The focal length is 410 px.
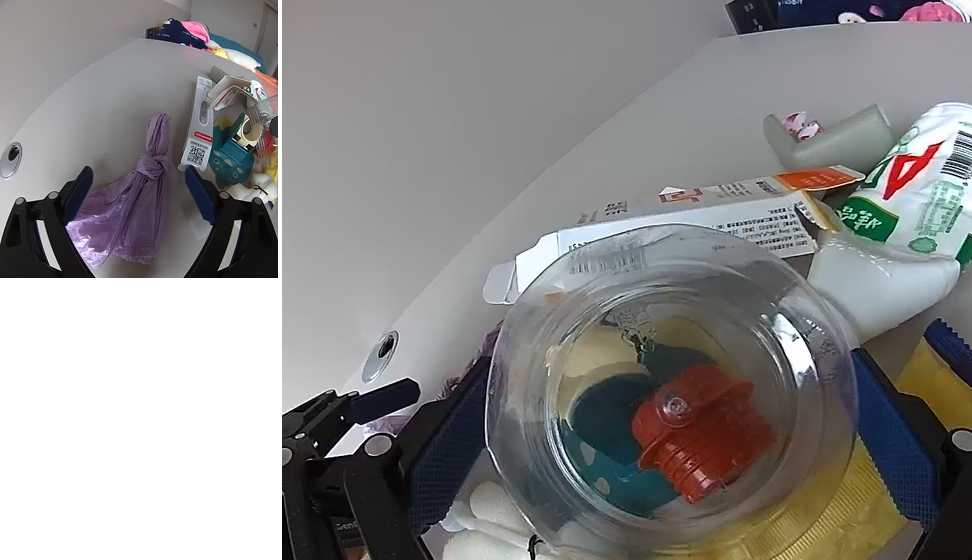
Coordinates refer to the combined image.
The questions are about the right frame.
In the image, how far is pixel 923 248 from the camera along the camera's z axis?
11.4 centimetres

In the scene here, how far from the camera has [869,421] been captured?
0.276ft

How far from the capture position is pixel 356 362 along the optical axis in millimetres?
378

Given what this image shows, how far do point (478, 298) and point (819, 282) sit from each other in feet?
0.894

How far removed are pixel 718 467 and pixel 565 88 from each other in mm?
427

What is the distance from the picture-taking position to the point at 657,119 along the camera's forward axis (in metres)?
0.383

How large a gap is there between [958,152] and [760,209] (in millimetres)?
91

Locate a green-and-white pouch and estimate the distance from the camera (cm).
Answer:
(923, 196), 12.1 cm

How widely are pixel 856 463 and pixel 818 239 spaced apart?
0.077 meters

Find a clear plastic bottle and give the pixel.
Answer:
[672,393]

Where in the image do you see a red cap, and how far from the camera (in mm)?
(699, 444), 105 mm

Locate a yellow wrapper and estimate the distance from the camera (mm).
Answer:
[778, 558], 86 mm

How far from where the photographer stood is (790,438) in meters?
0.100

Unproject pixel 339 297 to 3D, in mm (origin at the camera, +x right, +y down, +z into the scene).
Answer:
(-305, 25, 351)

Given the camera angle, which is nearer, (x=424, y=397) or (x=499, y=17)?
(x=424, y=397)

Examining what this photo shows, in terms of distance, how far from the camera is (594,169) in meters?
0.376

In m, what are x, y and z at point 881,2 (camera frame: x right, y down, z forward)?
(0.333, -0.369, 0.366)

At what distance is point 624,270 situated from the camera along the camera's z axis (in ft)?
0.382

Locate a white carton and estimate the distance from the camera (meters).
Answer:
[744, 220], 0.136 meters

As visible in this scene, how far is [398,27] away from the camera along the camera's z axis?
0.974 ft

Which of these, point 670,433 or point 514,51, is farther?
point 514,51

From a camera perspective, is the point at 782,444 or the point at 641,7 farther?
the point at 641,7
